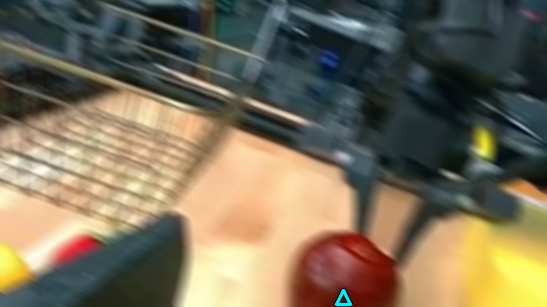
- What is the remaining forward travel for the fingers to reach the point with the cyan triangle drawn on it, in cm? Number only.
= 18.8
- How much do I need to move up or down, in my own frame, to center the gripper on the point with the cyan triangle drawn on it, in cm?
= 14.4 down
